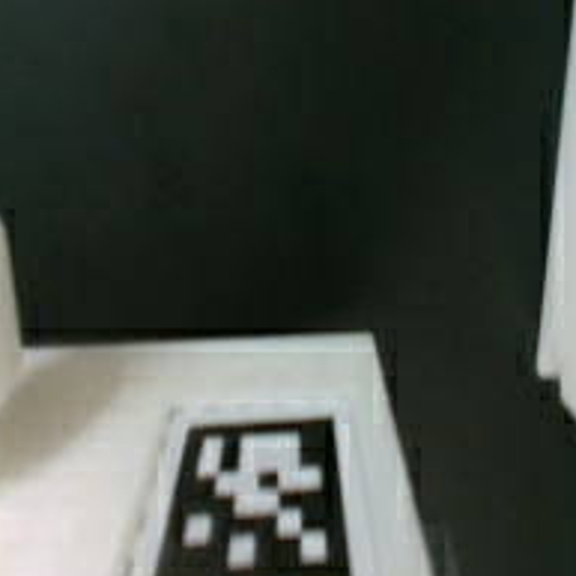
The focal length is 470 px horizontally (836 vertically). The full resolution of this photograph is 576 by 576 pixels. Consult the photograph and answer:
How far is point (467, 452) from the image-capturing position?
11.7 centimetres

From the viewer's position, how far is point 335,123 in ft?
0.341

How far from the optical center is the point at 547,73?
0.104 m

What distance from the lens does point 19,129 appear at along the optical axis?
0.334 feet

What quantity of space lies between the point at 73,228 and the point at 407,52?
7.6 centimetres

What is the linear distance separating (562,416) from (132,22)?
0.374 feet

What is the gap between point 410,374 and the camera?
11.4cm

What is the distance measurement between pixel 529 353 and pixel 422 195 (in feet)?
0.119

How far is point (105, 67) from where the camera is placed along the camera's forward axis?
0.330 ft

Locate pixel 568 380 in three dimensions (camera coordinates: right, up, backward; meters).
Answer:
(0.062, -0.012, -0.103)

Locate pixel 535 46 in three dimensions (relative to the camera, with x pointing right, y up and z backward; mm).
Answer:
(55, 30, -103)

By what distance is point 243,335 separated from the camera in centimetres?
11.0

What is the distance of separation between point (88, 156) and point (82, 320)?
21 mm

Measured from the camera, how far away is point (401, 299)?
0.363 feet

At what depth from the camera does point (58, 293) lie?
0.352ft

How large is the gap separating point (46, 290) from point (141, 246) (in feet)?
0.072

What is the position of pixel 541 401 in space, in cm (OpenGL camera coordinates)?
(6.4, -1.6, -11.6)
